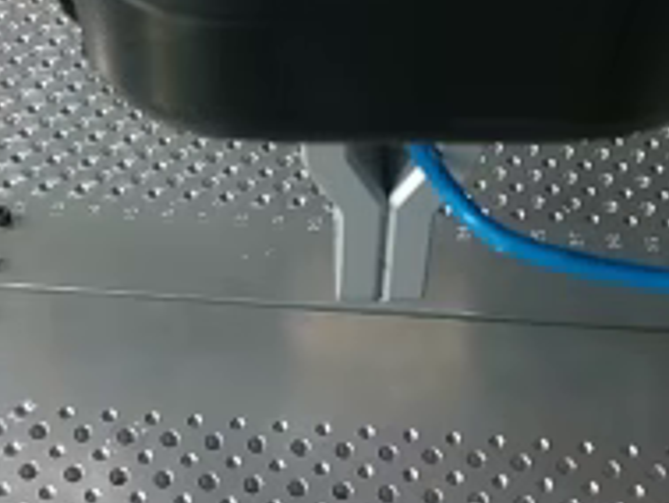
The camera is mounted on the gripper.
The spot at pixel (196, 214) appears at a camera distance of 57.7 cm.
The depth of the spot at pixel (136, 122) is 62.1 cm.
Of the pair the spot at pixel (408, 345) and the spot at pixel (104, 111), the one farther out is the spot at pixel (104, 111).
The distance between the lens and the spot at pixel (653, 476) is 49.4 cm.
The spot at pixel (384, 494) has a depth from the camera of 48.2 cm.
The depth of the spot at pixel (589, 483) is 48.8 cm.
